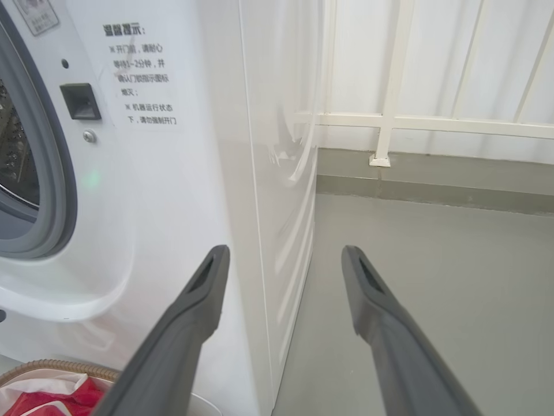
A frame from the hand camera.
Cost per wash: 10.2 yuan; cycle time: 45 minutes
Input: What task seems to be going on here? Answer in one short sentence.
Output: It looks like a laundry task, perhaps loading or unloading the machine, though the gripper isn't holding anything yet.
Input: What depth would a depth sensor at the camera report for the small dark latch socket at (80,100)? Roughly is fine. Reply in plain English.
Output: Looks like 18 cm.
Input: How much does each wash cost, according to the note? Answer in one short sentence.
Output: Each wash costs 10.2 yuan.
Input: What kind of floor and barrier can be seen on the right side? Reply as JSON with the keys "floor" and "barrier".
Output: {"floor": "smooth grey floor", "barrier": "white railing"}
Input: What's the spatial distance between the small dark latch socket at (80,100) and the printed label at (146,74)? Roughly is fine. Reply in plain English.
Output: Roughly 7 cm.
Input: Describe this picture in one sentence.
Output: Two grey gripper fingers reach toward the side of a white front-loading washing machine with Chinese text on it, with red and white fabric at the lower left and a grey floor and white railing on the right.
Input: How far off is the white railing at (456,124) from whoever took this picture? Roughly is fine. Reply in plain English.
Output: 96 cm.
